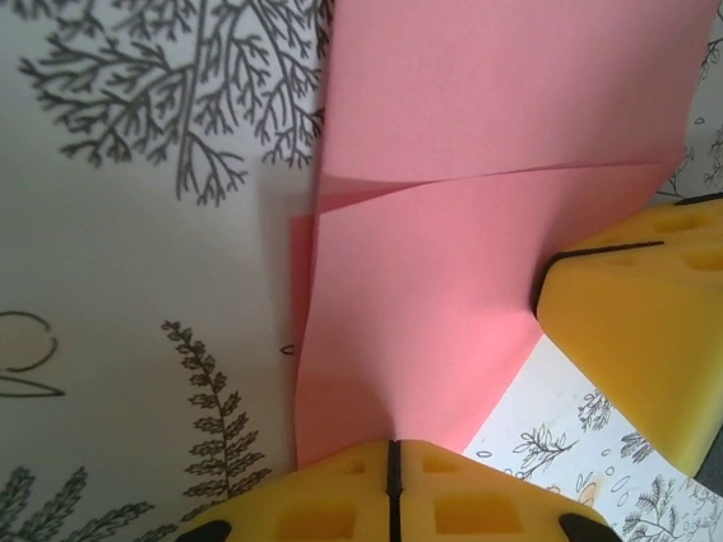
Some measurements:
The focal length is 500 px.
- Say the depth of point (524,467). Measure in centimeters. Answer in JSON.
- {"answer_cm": 12.5}
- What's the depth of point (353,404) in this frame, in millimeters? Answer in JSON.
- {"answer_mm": 84}
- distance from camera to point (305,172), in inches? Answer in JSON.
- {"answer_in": 2.6}
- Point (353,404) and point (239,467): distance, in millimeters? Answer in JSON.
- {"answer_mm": 20}
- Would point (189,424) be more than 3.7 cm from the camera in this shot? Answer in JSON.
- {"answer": true}
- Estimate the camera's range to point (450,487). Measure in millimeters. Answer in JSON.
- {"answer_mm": 70}
